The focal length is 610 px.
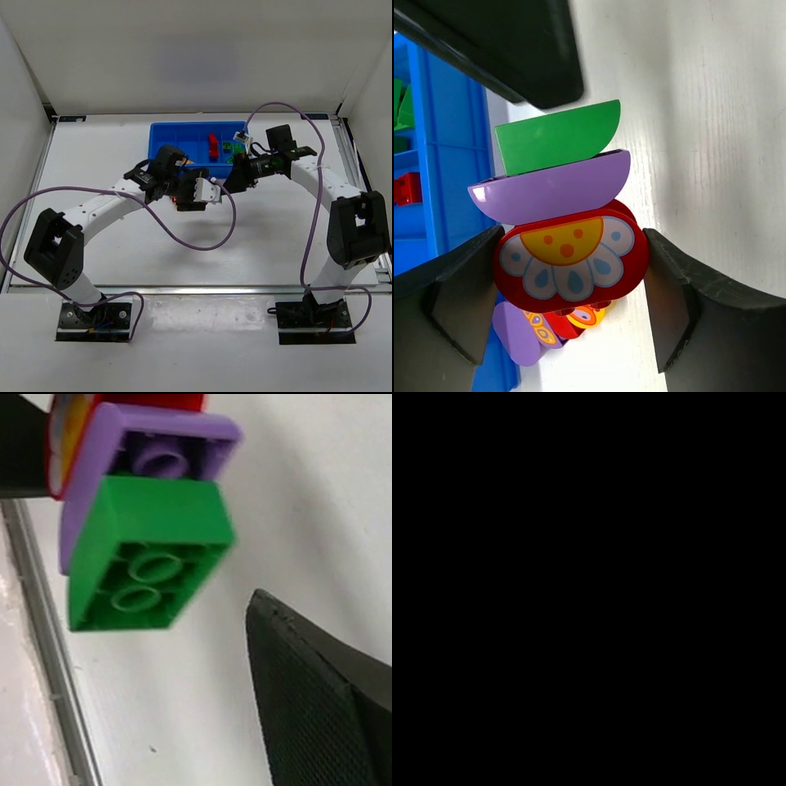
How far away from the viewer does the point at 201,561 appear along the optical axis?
0.515ft

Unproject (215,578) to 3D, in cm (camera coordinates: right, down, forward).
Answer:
(1.0, -0.7, 33.4)

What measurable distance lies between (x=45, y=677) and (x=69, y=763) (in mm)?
60

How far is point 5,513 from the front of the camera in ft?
1.541

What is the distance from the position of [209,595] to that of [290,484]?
7.5cm

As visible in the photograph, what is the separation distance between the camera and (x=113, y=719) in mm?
388

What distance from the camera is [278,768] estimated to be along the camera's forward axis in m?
0.126

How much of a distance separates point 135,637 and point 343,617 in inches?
5.33

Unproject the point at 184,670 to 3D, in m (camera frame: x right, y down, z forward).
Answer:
(-0.007, 0.044, 0.349)

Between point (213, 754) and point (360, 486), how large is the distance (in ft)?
0.517

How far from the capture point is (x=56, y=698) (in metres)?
0.425

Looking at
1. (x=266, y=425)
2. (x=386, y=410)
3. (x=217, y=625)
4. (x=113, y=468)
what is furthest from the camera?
(x=217, y=625)

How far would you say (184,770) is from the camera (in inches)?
13.74

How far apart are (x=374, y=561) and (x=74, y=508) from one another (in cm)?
15.8

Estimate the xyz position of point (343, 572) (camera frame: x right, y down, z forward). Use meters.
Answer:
(0.066, -0.009, 0.287)

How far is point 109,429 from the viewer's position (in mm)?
141

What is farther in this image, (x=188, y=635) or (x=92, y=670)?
(x=92, y=670)

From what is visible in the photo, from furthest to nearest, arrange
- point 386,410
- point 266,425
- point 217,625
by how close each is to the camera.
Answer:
point 217,625, point 266,425, point 386,410

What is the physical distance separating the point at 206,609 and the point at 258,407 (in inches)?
4.38

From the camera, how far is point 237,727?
0.325 m

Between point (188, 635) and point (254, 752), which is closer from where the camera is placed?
point (254, 752)

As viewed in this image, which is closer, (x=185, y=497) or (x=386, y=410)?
(x=185, y=497)

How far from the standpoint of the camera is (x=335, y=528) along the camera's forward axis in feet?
0.951
